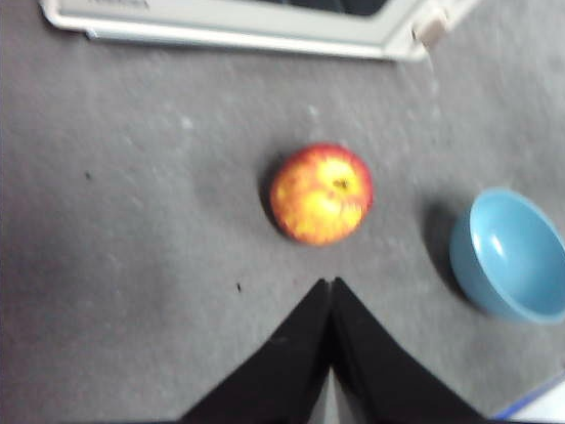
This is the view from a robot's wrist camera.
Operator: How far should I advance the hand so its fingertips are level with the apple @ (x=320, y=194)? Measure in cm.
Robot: 18.8 cm.
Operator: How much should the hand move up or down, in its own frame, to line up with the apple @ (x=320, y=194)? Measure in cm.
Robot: 4.9 cm down.
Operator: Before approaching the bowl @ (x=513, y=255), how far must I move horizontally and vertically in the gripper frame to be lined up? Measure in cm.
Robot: 17.8 cm to the right, 16.0 cm down.
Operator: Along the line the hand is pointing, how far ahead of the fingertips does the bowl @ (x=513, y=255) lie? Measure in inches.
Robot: 11.8 in.
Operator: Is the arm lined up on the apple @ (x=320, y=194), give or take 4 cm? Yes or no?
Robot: No.
